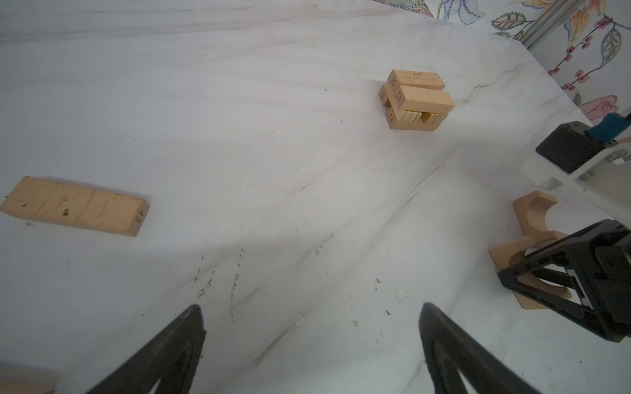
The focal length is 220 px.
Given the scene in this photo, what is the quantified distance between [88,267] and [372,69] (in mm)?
394

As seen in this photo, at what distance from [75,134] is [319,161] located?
0.216m

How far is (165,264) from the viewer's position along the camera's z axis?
0.535ft

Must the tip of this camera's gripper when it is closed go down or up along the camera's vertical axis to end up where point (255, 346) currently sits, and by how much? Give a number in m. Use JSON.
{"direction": "down", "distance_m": 0.051}

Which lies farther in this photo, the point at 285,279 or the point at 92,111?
the point at 92,111

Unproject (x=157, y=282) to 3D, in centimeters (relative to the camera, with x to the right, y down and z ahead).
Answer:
(-11.0, 6.0, 15.7)

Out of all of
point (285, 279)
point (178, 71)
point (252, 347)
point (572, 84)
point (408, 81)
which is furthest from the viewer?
point (572, 84)

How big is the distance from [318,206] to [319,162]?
50 mm

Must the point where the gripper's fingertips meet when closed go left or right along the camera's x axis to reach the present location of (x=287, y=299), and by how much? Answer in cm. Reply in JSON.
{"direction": "left", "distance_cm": 1.9}

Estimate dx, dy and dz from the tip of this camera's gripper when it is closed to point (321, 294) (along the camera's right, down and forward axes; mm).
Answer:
(8, 28, 88)

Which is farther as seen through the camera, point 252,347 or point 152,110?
point 152,110

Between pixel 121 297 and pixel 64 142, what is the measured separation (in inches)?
5.29

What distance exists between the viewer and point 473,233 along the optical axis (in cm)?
25.4

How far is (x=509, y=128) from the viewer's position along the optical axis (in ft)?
1.245

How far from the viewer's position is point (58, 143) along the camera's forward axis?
0.181m

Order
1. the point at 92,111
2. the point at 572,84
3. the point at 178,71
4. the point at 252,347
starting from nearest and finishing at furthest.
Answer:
1. the point at 252,347
2. the point at 92,111
3. the point at 178,71
4. the point at 572,84

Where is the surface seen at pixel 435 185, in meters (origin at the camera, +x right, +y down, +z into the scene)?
(0.152, -0.006, 0.272)

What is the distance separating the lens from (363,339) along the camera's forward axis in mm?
175

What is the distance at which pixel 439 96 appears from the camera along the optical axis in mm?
281

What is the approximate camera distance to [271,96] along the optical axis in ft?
0.876

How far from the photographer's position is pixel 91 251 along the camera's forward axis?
15.5cm

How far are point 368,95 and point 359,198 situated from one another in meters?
0.162

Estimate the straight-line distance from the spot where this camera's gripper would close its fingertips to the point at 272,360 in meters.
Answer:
0.088

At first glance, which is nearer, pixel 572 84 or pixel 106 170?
pixel 106 170

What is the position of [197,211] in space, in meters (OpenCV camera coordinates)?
(-0.097, 0.016, 0.185)

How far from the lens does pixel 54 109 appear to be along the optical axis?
19.3 cm

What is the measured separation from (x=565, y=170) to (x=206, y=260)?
0.293 metres
